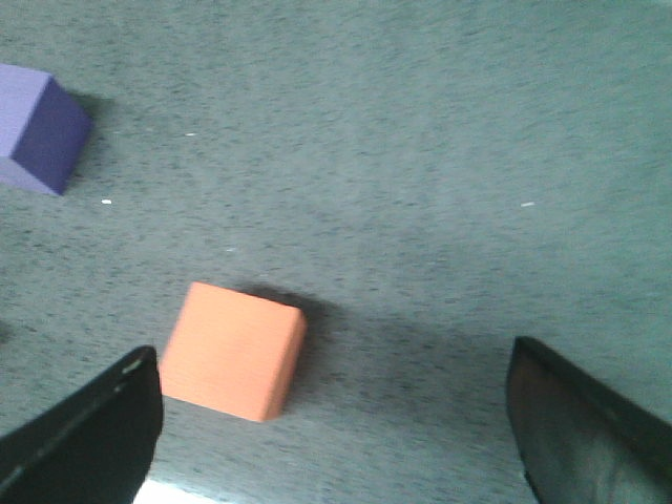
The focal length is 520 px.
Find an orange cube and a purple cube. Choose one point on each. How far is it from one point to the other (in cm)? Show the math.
Orange cube: at (232, 351), depth: about 27.2 cm
Purple cube: at (45, 128), depth: about 33.1 cm
Difference in the image plane: about 18.3 cm
Depth difference = 33.1 - 27.2 = 5.9 cm
Total distance = sqrt(difference in the image plane^2 + depth difference^2) = sqrt(18.3^2 + 5.9^2) = 19.2 cm
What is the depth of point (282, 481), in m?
0.31
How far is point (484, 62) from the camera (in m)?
0.40
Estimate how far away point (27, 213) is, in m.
0.36
